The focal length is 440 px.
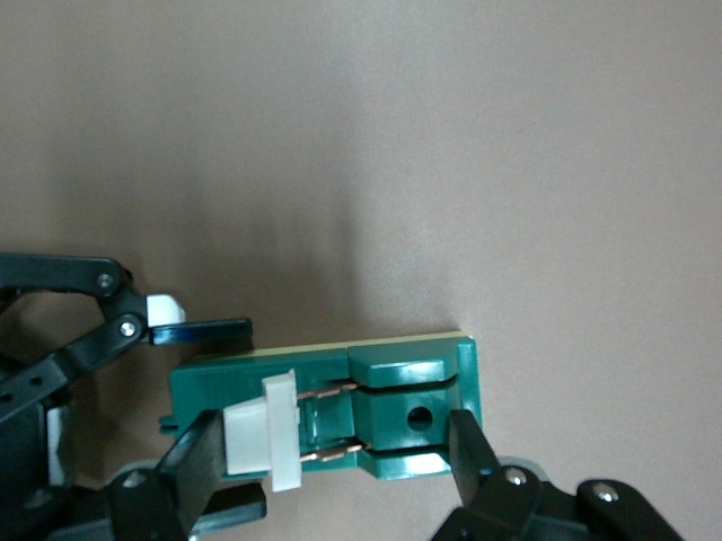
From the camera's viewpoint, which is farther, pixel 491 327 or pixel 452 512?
pixel 491 327

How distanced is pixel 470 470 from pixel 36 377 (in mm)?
139

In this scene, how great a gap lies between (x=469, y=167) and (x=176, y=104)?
0.435 feet

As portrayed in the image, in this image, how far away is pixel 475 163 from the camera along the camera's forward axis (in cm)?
19.8

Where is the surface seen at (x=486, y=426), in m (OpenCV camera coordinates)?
(0.056, 0.071, 0.199)

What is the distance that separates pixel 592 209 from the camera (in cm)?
20.2

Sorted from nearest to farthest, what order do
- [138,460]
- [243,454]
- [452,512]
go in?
[452,512] < [243,454] < [138,460]

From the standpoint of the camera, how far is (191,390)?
0.537 ft

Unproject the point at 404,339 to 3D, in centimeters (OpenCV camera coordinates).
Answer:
(1.7, 2.9, 18.8)

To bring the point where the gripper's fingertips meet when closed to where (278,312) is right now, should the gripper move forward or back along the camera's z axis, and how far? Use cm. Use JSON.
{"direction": "forward", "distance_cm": 2.9}

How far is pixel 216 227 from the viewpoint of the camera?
191mm

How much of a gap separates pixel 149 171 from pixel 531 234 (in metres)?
0.173

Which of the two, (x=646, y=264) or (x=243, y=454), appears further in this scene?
(x=646, y=264)

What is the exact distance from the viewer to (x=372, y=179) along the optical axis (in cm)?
19.5

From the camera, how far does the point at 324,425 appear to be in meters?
0.164

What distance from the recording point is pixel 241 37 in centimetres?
19.1

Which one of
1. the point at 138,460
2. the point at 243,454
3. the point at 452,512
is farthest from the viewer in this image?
the point at 138,460

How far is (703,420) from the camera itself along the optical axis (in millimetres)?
206

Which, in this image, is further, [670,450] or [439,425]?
[670,450]

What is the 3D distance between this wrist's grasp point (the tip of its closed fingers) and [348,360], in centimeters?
2.7

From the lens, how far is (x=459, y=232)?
198mm

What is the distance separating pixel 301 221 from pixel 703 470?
0.222 metres

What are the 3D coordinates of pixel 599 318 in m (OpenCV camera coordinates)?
(0.110, 0.022, 0.202)

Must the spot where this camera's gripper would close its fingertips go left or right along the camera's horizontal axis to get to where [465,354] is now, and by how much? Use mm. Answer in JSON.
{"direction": "right", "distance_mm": 51}

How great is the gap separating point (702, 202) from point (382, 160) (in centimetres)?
15.3

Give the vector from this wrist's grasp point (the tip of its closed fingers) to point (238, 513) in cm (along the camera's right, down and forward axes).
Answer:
(-3.8, 3.4, 0.4)

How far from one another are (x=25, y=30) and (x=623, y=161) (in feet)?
0.890
